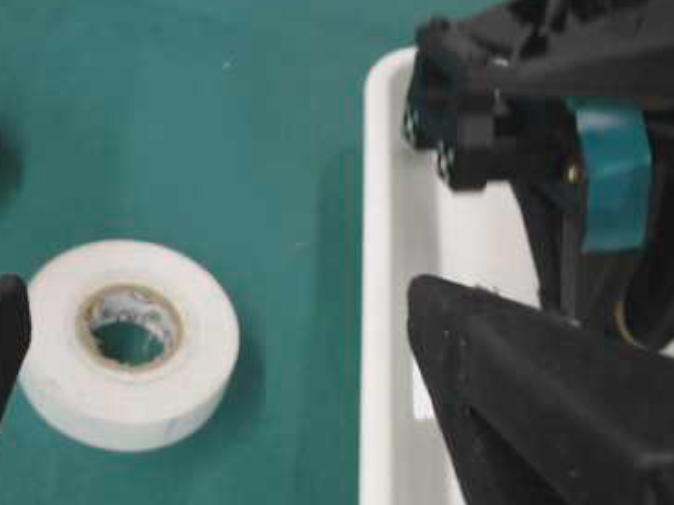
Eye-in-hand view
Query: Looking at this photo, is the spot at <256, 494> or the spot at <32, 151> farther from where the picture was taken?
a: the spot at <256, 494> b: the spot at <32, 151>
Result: b
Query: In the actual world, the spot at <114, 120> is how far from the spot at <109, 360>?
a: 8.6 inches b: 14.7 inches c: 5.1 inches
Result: c
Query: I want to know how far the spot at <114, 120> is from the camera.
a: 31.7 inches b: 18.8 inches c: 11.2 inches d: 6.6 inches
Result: b
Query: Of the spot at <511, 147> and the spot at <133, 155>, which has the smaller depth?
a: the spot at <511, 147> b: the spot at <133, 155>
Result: a
